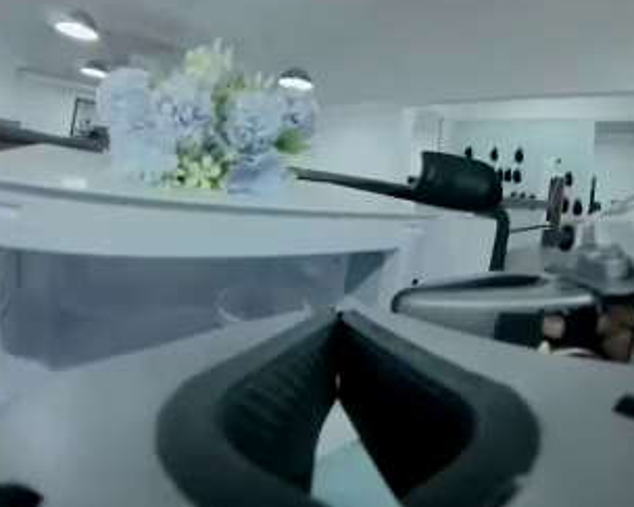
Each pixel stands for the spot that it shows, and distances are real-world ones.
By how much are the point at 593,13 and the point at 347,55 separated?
358.0 cm

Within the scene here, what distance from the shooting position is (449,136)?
5.239m

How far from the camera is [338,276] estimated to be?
34.8 cm

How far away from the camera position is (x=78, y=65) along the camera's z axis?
4512 mm

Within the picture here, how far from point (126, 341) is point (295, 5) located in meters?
4.769

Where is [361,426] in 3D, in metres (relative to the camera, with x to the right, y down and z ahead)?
(0.014, 0.060, 0.108)

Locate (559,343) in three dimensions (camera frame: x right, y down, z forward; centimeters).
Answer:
(11.9, 5.3, 13.8)

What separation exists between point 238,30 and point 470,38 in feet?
12.326

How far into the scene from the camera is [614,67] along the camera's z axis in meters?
1.927

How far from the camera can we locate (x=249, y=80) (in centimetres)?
19.0

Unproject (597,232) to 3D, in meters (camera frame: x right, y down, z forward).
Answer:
(0.169, -0.001, 0.154)

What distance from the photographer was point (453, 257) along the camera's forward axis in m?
0.303

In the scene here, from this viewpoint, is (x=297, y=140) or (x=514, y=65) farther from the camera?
(x=514, y=65)

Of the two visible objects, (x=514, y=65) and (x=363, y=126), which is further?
(x=363, y=126)

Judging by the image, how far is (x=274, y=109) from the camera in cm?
19.4

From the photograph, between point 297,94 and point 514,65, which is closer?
point 297,94

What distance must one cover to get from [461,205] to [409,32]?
3905 mm

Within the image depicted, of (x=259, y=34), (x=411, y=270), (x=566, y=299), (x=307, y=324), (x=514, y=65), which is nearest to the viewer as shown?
(x=307, y=324)

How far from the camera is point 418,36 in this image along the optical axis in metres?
3.428

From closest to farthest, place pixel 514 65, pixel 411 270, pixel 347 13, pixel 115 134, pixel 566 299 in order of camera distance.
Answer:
pixel 566 299 < pixel 115 134 < pixel 411 270 < pixel 514 65 < pixel 347 13

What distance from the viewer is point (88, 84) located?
5.173 m

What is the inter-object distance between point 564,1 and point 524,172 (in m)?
2.873

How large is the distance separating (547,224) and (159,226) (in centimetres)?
347.7
